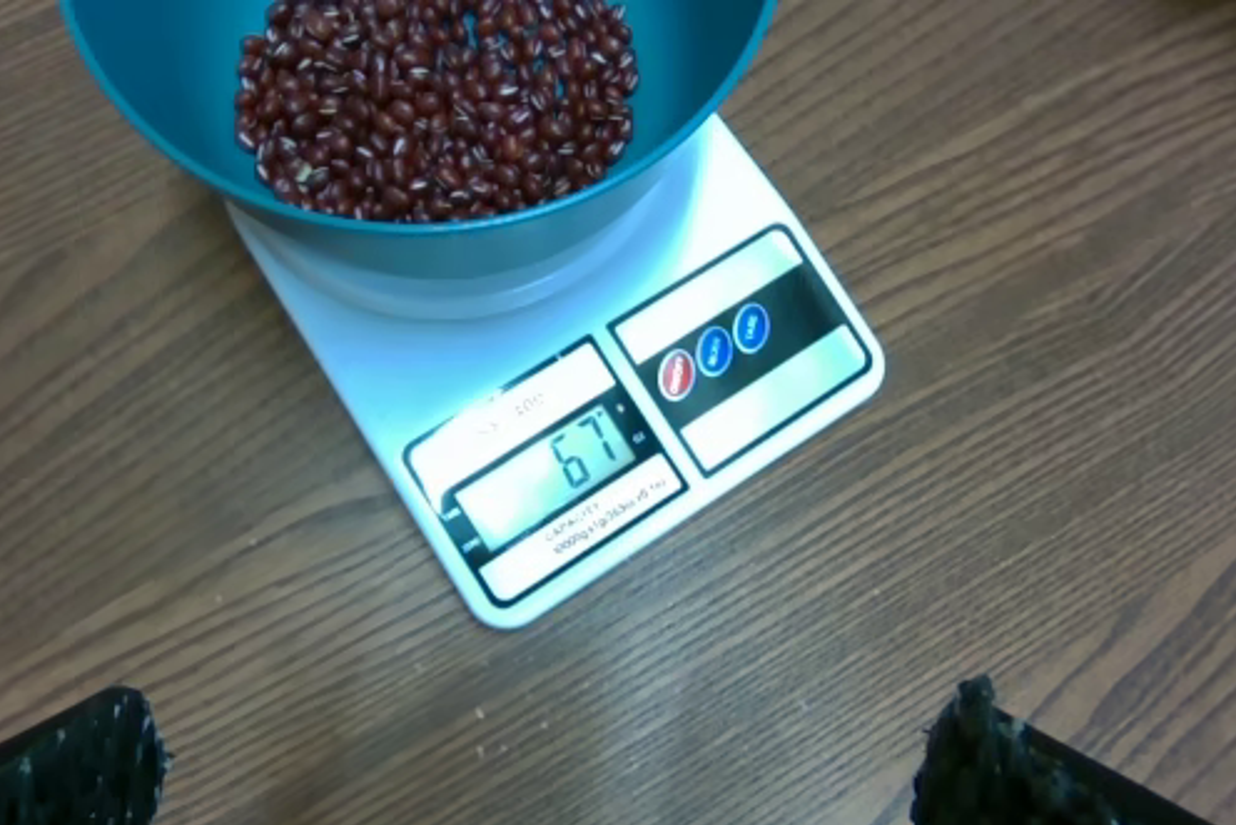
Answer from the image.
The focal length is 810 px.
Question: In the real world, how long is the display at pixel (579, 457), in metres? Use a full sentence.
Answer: The real-world length of the display at pixel (579, 457) comes to approximately 0.050 m.

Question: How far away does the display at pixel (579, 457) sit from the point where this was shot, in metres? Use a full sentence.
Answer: In this image, the depth of the display at pixel (579, 457) is roughly 0.241 m.

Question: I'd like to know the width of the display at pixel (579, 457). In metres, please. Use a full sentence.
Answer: The real width of the display at pixel (579, 457) is roughly 0.021 m.

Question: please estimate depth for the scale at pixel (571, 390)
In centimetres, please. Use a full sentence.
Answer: The scale at pixel (571, 390) sits 24.3 cm from the camera.

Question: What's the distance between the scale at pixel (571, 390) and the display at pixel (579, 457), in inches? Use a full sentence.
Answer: The actual distance between the scale at pixel (571, 390) and the display at pixel (579, 457) is close to 0.8 in.

